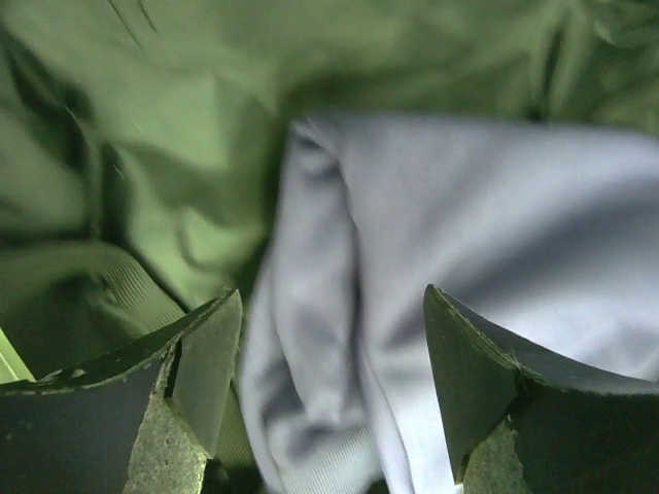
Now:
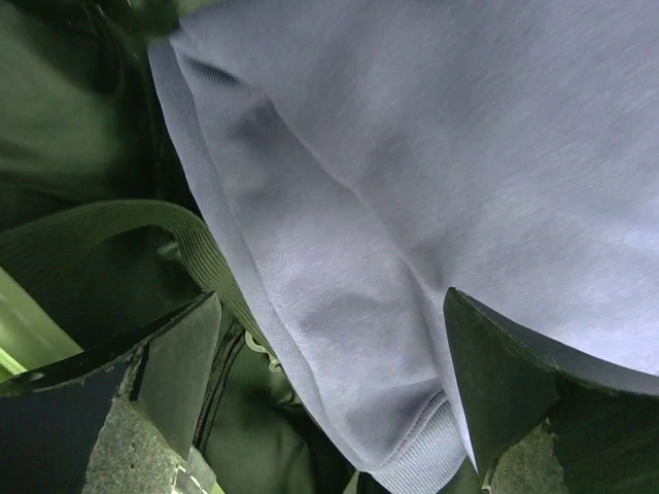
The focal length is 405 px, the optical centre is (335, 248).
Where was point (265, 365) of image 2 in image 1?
hidden
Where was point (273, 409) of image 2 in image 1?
hidden
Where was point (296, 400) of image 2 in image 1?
hidden
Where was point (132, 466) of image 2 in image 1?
on the gripper
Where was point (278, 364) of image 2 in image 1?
hidden
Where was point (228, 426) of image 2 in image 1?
hidden
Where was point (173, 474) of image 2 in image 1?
on the gripper
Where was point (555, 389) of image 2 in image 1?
on the gripper
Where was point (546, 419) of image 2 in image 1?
on the gripper
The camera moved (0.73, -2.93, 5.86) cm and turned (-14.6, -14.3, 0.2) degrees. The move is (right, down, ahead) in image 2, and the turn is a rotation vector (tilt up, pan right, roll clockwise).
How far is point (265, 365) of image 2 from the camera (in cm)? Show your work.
In image 1: hidden, so can't triangulate
Depth by eye ≈ 23.0 cm
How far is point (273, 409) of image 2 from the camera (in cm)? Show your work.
In image 1: hidden, so can't triangulate
Depth by eye ≈ 23.0 cm
